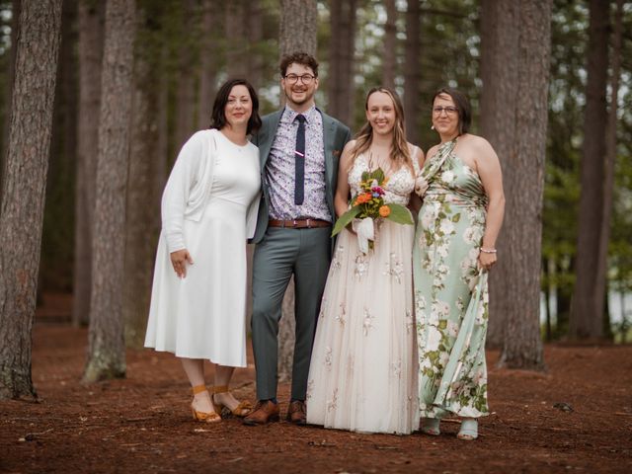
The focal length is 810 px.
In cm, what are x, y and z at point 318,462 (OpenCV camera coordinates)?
(1, 135, 486)

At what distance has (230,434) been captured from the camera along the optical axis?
5.78 meters

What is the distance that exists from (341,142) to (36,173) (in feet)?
9.66

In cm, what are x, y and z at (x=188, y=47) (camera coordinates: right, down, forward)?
(-249, -368, 1586)

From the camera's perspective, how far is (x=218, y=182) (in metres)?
6.11

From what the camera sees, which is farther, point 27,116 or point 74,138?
point 74,138

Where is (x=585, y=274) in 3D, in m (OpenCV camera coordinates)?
(5.91, 0.81, 17.89)

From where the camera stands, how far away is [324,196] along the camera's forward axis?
624 cm

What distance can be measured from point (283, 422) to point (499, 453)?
1.78m

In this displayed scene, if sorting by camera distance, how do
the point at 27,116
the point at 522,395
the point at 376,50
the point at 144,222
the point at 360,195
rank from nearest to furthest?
the point at 360,195, the point at 27,116, the point at 522,395, the point at 144,222, the point at 376,50

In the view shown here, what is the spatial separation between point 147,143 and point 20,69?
6.61 m

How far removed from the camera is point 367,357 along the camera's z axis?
5957mm

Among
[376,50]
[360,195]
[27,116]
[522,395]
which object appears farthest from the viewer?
[376,50]

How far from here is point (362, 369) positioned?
5965mm

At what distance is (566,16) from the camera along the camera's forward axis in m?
18.2

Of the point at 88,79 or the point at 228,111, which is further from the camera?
the point at 88,79

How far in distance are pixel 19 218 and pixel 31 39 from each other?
5.34 feet

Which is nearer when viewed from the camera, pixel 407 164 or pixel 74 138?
pixel 407 164

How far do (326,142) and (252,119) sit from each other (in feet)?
2.04

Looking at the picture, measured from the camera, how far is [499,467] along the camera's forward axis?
4805 mm

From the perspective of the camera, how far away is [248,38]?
1895 cm

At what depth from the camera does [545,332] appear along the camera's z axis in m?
24.9

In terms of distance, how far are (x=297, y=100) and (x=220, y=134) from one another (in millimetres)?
649
